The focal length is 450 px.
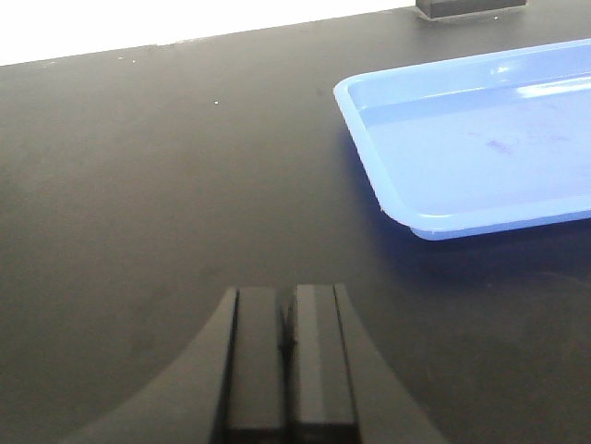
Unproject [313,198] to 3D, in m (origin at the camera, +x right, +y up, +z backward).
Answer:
(0.022, 0.004, -0.370)

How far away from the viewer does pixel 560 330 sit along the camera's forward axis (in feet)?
0.81

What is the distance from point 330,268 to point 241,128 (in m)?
0.24

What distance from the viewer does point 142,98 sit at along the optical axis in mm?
600

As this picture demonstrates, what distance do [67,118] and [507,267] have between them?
52.6 cm

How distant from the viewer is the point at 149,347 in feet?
0.90

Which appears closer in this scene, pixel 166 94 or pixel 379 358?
pixel 379 358

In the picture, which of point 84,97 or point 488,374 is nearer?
point 488,374

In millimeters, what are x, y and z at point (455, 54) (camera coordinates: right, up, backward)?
(213, 188, -578)

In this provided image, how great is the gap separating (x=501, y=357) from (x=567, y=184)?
0.548 feet

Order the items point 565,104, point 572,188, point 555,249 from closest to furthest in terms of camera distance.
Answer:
point 555,249, point 572,188, point 565,104

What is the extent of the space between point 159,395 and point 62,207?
38.3 cm

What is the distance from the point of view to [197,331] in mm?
278

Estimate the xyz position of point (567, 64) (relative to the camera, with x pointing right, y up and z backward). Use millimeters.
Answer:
(290, 143, -474)

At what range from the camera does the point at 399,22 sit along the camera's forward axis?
710 millimetres

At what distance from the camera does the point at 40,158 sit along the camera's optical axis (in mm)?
494

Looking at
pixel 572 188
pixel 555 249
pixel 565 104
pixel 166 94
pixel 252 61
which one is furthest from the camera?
pixel 252 61

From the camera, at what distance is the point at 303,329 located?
0.09 m

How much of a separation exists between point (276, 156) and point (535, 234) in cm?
22.5

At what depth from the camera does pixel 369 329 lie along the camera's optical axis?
26.2cm

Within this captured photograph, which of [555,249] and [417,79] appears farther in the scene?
[417,79]

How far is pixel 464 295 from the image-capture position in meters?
0.27

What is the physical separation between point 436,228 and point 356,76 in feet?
0.81
